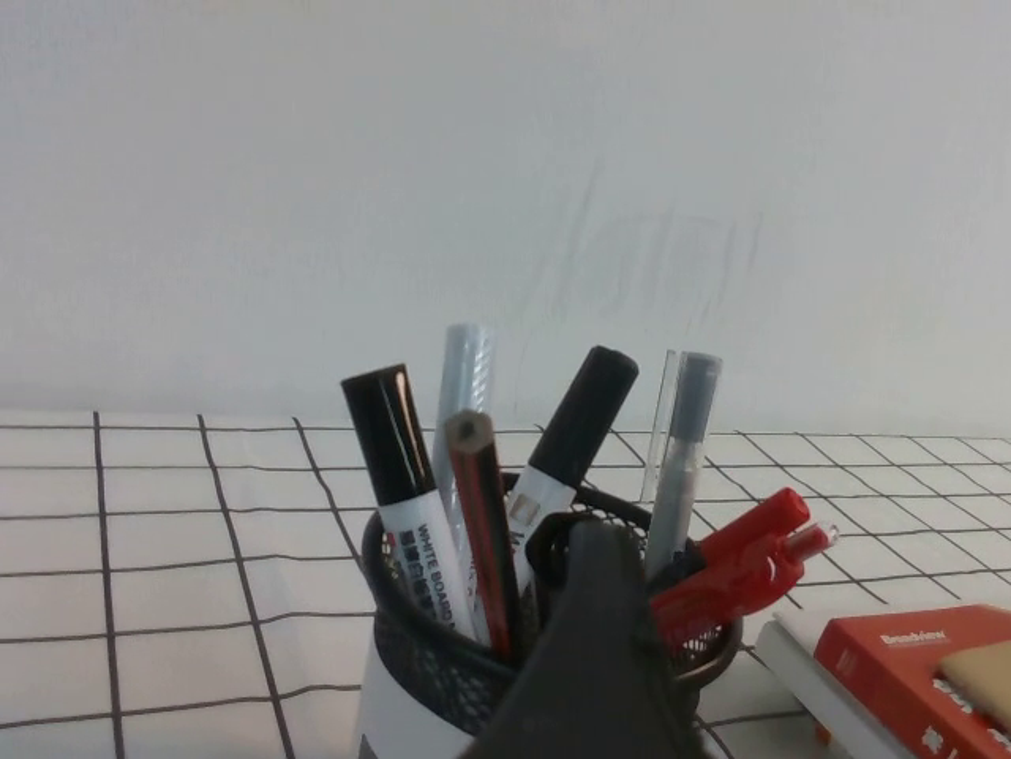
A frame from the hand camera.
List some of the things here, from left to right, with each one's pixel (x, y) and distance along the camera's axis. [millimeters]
whiteboard marker: [379, 402], 219 mm
black mesh pen holder: [455, 677], 197 mm
clear plastic pen: [466, 383], 238 mm
whiteboard marker: [571, 441], 256 mm
clear plastic pen: [683, 462], 245 mm
red pen: [752, 562], 213 mm
red box: [890, 663], 310 mm

